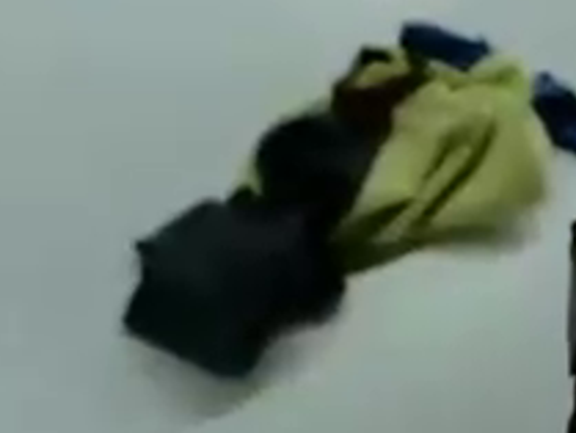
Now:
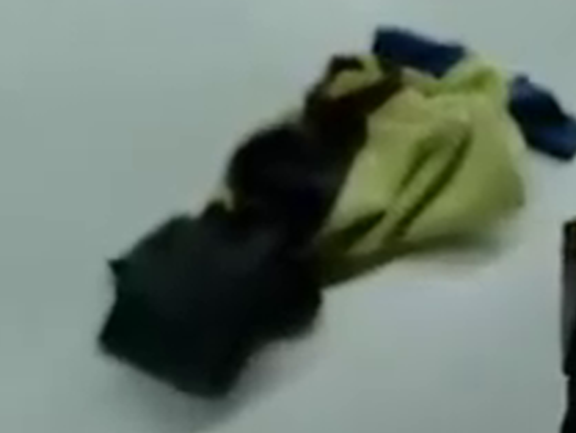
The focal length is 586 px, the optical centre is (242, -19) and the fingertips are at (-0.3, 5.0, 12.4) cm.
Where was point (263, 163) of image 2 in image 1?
[290, 151]
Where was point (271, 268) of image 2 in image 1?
[296, 254]
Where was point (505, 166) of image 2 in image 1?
[529, 161]
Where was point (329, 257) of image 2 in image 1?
[353, 244]
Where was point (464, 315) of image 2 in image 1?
[485, 305]
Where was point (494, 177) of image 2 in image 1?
[517, 171]
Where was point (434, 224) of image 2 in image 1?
[457, 214]
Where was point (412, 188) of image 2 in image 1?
[436, 179]
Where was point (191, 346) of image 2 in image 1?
[214, 328]
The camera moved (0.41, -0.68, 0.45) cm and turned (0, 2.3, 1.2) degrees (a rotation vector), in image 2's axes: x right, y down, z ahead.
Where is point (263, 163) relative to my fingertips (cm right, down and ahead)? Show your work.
In image 1: (290, 151)
Lens distortion: too large to triangulate
Estimated depth ≈ 28.9 cm
Right of the camera ≈ 1.1 cm
Down from the camera ≈ 9.3 cm
From the fingertips = (right, down, depth) − fingertips = (1.1, 9.3, 28.9) − (-0.3, 5.0, 12.4) = (1.4, 4.3, 16.5) cm
Between the fingers? no
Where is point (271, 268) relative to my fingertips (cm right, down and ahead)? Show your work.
In image 1: (296, 254)
Lens distortion: too large to triangulate
Estimated depth ≈ 23.0 cm
Right of the camera ≈ 1.3 cm
Down from the camera ≈ 12.4 cm
From the fingertips = (right, down, depth) − fingertips = (1.3, 12.4, 23.0) − (-0.3, 5.0, 12.4) = (1.6, 7.4, 10.6) cm
Between the fingers? no
